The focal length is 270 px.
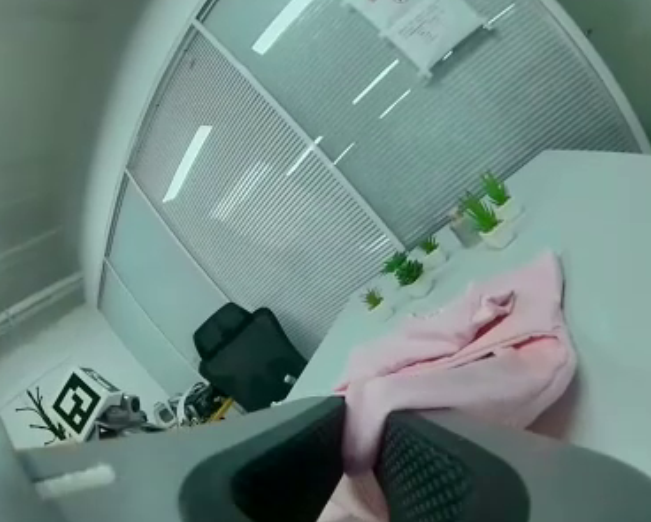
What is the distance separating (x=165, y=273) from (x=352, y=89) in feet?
5.923

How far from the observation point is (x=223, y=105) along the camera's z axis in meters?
1.237

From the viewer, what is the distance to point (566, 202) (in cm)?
38.5

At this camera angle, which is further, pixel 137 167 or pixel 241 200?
pixel 137 167

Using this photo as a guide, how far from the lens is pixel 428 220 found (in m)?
1.069

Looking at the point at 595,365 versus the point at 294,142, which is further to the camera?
the point at 294,142

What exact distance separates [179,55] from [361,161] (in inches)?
48.86

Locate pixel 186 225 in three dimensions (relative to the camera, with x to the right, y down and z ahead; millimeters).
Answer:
(-886, -225, 1639)

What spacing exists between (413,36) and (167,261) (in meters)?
2.000

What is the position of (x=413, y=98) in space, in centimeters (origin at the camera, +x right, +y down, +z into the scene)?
(32.6, -64.1, 91.9)

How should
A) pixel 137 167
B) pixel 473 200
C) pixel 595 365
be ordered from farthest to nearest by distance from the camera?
pixel 137 167 > pixel 473 200 > pixel 595 365

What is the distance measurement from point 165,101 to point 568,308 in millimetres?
1971

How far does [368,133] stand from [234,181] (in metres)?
0.740

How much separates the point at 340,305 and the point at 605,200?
121.9 cm

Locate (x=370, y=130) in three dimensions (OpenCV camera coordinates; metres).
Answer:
(0.175, -0.541, 1.031)

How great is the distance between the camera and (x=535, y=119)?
0.758m

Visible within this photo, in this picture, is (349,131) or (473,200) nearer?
(473,200)

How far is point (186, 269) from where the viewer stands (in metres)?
1.801

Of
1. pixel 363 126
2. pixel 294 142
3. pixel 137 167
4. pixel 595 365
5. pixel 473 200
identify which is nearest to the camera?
pixel 595 365

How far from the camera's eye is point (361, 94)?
98.9 centimetres

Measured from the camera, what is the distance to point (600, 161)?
1.209 ft

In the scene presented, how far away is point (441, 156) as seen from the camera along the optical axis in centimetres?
95.8

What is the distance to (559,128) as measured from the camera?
0.726m
